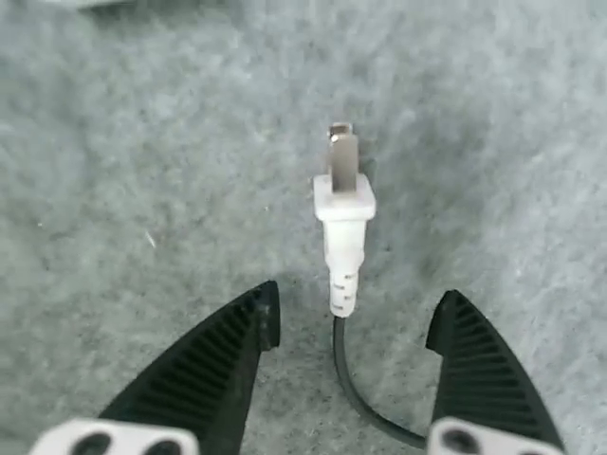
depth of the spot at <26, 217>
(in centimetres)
10.9
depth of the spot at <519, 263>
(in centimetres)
15.3
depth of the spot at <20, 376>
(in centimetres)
12.7
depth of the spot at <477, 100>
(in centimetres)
12.3
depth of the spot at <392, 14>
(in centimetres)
10.8
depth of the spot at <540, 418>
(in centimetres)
8.0
